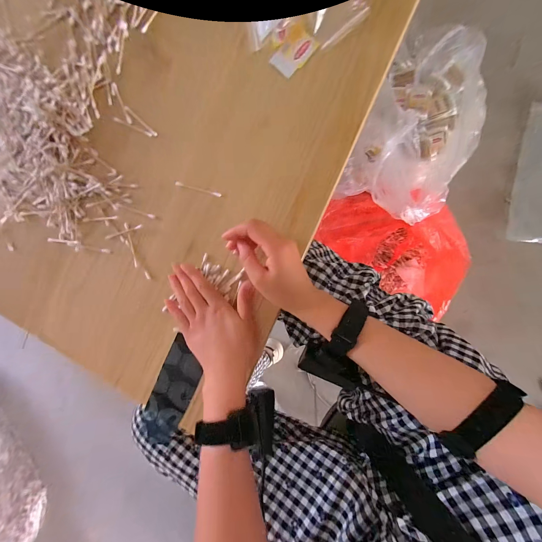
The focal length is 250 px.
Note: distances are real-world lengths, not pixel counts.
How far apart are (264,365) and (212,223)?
0.536 meters

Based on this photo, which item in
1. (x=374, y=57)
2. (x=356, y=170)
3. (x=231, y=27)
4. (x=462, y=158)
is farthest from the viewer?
(x=462, y=158)

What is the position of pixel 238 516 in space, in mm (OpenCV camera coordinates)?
(-31, 236, 235)

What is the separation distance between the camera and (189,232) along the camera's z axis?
35.9 cm

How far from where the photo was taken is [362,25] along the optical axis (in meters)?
0.312

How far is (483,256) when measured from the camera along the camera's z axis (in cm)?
87.8

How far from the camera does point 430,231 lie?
1.878 feet

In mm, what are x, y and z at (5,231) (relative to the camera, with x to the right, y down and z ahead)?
(-453, -68, 419)

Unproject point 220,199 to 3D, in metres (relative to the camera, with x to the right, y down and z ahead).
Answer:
(-0.071, -0.101, 0.349)

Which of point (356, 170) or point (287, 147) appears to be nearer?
point (287, 147)

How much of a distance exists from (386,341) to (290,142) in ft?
0.924

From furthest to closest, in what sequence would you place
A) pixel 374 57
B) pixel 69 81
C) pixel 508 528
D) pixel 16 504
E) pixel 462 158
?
1. pixel 16 504
2. pixel 462 158
3. pixel 69 81
4. pixel 374 57
5. pixel 508 528

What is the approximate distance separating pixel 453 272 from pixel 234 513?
2.090 ft

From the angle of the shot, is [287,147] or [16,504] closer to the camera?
[287,147]

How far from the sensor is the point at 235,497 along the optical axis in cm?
24.4

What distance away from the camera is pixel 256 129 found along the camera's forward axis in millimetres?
337

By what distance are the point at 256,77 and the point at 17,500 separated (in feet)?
5.870

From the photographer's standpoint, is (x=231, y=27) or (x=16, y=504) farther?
(x=16, y=504)

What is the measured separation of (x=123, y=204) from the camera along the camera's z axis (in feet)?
1.225

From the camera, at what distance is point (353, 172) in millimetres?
605

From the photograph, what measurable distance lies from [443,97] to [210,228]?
0.704 meters

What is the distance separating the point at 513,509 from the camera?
224 millimetres

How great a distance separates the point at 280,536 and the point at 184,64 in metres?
0.663
